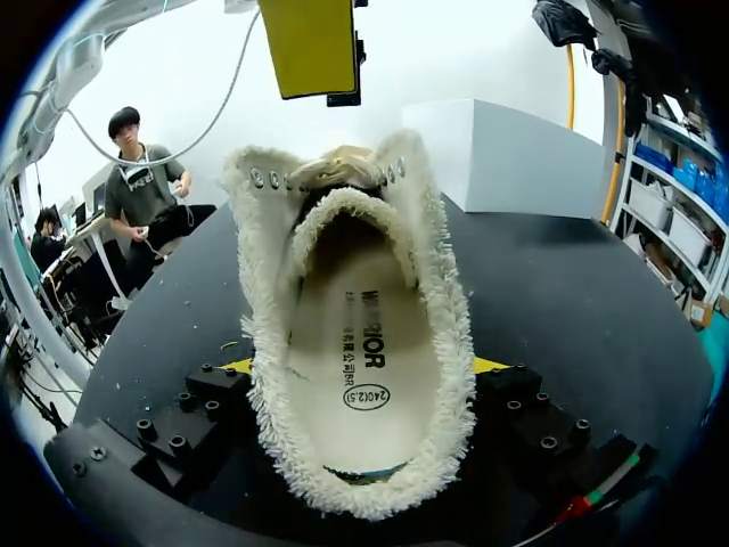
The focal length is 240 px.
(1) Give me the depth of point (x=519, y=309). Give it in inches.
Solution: 5.5
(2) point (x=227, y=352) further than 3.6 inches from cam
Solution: Yes.
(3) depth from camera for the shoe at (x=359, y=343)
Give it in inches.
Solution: 3.9
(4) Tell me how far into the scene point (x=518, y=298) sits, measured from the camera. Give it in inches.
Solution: 5.9
